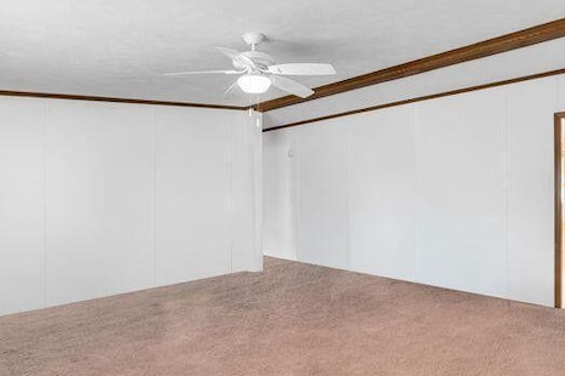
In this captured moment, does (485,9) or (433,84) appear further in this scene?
(433,84)

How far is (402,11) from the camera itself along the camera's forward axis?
2.94 metres

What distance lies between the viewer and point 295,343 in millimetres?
3703

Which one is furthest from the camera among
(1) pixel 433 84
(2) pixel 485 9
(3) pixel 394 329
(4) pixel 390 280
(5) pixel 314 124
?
(5) pixel 314 124

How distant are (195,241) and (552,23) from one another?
5074mm

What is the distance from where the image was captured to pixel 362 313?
4484mm

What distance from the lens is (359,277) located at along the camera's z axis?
6201 mm

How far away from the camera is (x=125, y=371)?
3320mm

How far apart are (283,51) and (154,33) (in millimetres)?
1067

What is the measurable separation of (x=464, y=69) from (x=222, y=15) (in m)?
2.64

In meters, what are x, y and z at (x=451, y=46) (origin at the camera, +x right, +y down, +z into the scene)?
(1.51, -1.27, 3.70)

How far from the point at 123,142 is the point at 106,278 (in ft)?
5.81

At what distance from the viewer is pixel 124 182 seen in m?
5.85

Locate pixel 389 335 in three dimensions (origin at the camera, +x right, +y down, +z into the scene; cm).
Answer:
(96, 132, 381)

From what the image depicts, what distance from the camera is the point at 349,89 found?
5.21 meters

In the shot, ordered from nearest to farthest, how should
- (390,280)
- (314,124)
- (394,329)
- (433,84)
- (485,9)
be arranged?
(485,9)
(394,329)
(433,84)
(390,280)
(314,124)

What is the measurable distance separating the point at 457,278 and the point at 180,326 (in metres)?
3.27

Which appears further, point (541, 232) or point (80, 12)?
point (541, 232)

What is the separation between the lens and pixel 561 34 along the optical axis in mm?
3213

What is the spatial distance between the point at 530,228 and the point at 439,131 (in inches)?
63.3

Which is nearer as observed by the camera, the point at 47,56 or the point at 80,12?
the point at 80,12

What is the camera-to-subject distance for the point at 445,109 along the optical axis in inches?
207

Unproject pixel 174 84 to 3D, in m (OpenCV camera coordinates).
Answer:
(-1.24, -1.21, 5.10)
